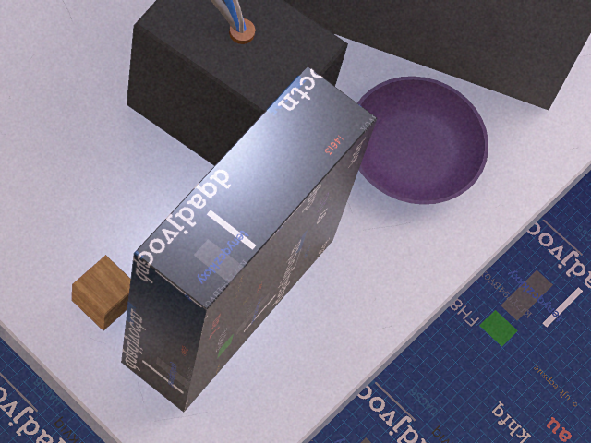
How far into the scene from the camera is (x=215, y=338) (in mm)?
1181

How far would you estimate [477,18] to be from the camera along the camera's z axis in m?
1.329

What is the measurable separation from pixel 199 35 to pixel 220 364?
23.0cm

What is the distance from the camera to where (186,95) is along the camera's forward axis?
128.7 centimetres

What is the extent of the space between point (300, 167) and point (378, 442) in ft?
3.762

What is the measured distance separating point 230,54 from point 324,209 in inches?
5.13

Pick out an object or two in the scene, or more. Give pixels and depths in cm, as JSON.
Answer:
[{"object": "bowl", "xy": [423, 140], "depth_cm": 137.8}]

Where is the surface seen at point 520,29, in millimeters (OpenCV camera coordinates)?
(165, -140, 1324)

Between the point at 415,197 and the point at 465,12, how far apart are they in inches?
5.57

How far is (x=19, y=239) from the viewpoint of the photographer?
1.307 meters

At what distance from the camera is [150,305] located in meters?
1.149

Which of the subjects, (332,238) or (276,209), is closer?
(276,209)

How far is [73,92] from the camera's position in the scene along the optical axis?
53.60 inches

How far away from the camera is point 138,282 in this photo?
1133 millimetres

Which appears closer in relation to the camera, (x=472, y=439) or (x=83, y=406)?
(x=83, y=406)

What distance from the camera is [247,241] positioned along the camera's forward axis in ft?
3.647

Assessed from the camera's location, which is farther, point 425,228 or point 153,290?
point 425,228

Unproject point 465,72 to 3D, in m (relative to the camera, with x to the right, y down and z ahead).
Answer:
(0.132, -0.115, 1.398)
